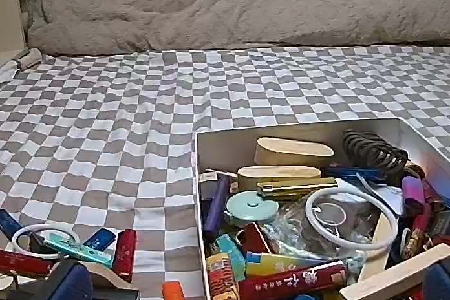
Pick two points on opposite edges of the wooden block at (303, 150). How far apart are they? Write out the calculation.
Physical size ~ 9.1 cm
Endpoints: (255, 150), (332, 151)
Size in pixels = sqrt((332 - 255)**2 + (151 - 150)**2) = 77 px
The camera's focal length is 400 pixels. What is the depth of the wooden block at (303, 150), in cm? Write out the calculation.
Distance = focal length * physical size / size in pixels = 400 * 9.1 / 77 = 47.3 cm
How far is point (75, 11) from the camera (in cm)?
102.2
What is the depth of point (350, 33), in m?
1.130
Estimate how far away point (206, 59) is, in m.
1.017
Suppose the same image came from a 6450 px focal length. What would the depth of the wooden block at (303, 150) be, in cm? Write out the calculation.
Distance = focal length * physical size / size in pixels = 6450 * 9.1 / 77 = 762.3 cm
